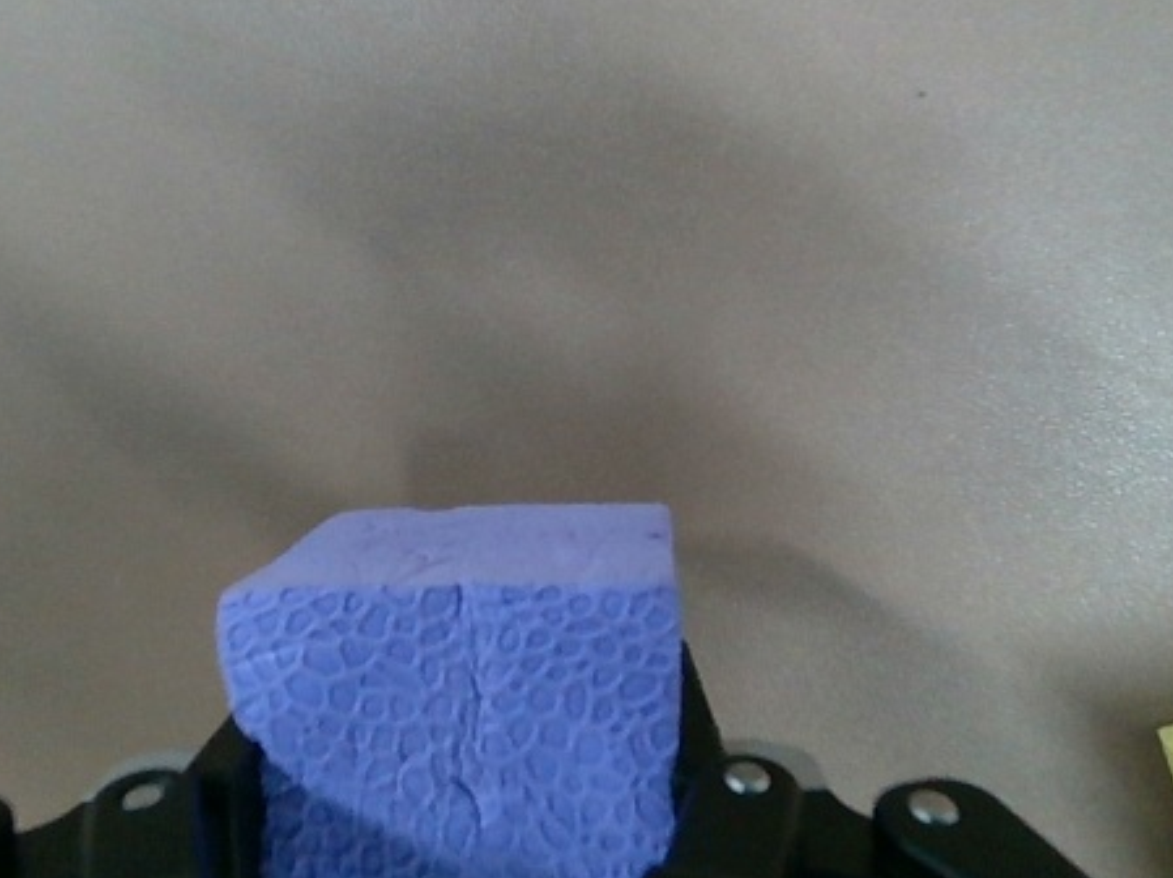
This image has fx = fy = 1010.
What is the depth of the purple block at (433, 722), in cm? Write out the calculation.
Actual span ≈ 5.2 cm
Edge pixels: (239, 722), (677, 722)
Span in pixels = 677 - 239 = 438 px
Depth = focal length · actual span / span in pixels = 1010 · 5.2 / 438 = 12.0 cm
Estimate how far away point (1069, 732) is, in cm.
19.3
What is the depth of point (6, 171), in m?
0.249
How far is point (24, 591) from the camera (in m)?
0.256
